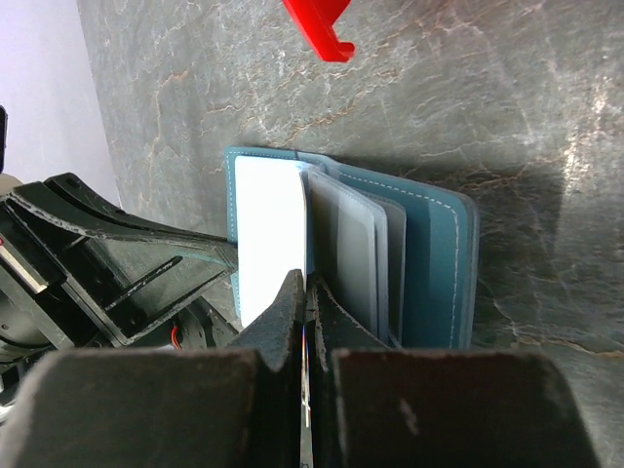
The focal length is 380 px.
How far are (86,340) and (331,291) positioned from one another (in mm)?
146

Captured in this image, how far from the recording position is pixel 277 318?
0.10m

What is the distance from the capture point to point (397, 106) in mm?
120

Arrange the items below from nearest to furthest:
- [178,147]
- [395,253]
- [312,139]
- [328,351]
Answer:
[328,351]
[395,253]
[312,139]
[178,147]

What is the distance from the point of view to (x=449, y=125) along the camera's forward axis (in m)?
0.11

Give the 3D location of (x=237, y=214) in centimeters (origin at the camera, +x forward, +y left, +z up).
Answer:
(21.8, 4.2, 1.2)

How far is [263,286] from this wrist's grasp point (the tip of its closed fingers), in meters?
0.06

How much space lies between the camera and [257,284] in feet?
0.67

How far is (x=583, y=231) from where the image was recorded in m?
0.09

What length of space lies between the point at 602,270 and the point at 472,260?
0.094ft

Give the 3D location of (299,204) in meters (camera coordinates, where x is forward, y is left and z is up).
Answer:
(0.159, 0.004, 0.013)

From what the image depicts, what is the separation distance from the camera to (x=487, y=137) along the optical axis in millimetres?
100

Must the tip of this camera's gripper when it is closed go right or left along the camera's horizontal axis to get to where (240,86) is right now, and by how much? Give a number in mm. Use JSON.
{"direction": "left", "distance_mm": 34}

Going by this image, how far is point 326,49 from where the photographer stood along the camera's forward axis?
0.301 feet

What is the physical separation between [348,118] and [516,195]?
66mm

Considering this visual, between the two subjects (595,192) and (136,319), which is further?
(136,319)

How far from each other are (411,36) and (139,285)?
0.602ft

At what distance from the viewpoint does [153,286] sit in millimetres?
217

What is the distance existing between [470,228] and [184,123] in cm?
23.0

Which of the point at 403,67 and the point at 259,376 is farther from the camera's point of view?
the point at 403,67

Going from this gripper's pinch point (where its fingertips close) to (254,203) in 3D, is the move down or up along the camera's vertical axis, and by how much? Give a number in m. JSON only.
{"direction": "up", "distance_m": 0.034}

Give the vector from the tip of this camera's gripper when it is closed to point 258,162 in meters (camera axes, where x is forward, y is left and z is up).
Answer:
(0.040, 0.023, 0.054)

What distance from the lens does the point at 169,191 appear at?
1.132ft

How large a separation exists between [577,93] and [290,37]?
11.1 centimetres

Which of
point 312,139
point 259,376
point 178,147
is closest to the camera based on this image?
point 259,376

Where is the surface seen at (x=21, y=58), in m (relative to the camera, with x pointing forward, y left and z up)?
(0.498, 0.379, 0.232)

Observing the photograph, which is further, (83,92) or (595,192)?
(83,92)
